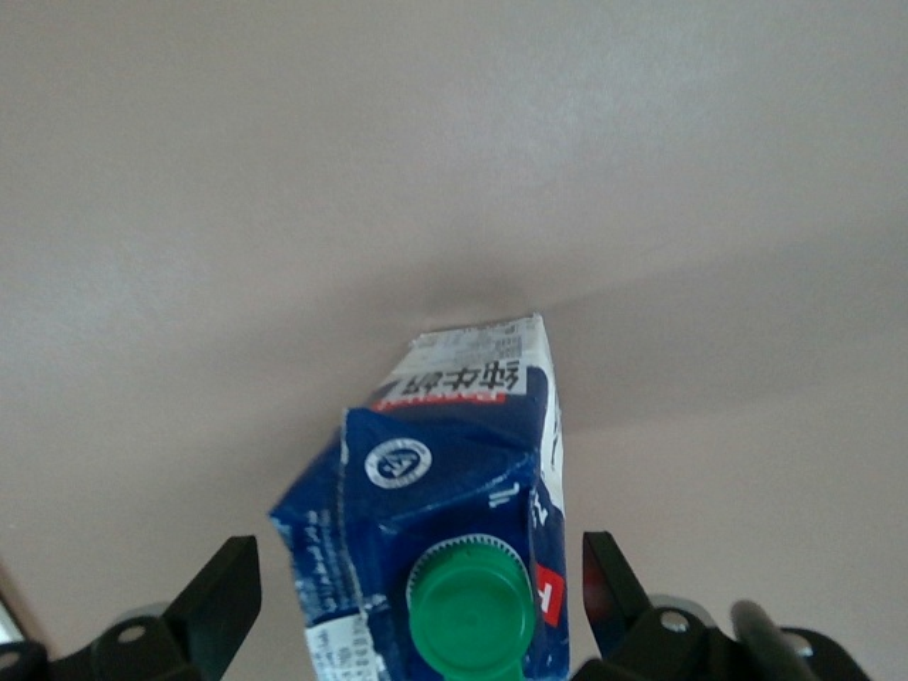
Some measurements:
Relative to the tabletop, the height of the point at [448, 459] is 175 mm.
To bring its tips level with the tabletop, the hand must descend 170 mm.
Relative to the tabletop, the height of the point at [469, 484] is 186 mm.
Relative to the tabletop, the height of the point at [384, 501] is 188 mm.
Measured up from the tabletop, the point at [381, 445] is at 168 mm.
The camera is 311 mm above the tabletop.
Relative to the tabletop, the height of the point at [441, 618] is 203 mm.
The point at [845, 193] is 0 mm above the tabletop.
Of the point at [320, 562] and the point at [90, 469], the point at [320, 562] is higher.
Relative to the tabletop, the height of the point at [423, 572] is 199 mm.
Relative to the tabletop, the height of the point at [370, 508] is 191 mm.
